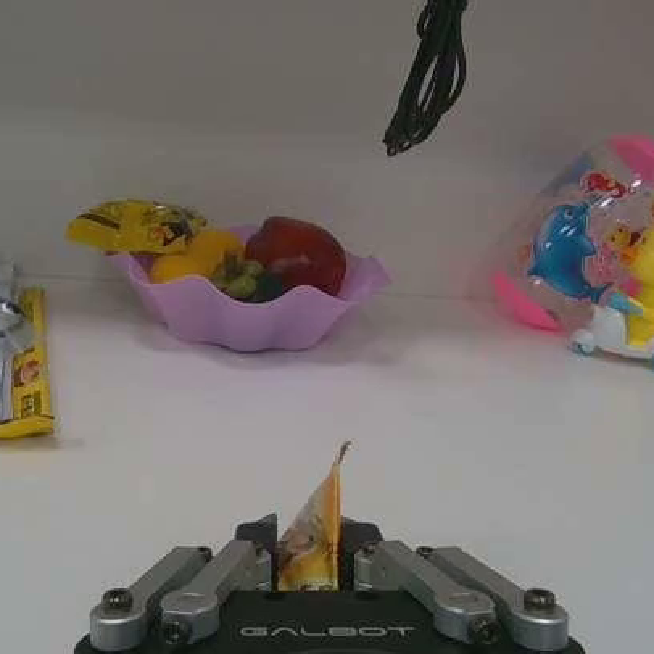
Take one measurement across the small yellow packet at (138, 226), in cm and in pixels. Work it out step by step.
True size ~ 9.6 cm
Edge pixels: (70, 224), (199, 228)
Size in the image = sqrt((199 - 70)**2 + (228 - 224)**2) = 129 px
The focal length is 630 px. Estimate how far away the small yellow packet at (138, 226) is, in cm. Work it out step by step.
Distance = focal length * true size / size in the image = 630 * 9.6 / 129 = 46.9 cm
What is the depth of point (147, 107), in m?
0.529
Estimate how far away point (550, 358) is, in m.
0.512
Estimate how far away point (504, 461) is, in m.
0.349
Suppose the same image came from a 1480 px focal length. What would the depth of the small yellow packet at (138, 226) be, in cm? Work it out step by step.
Distance = focal length * true size / size in the image = 1480 * 9.6 / 129 = 110.1 cm
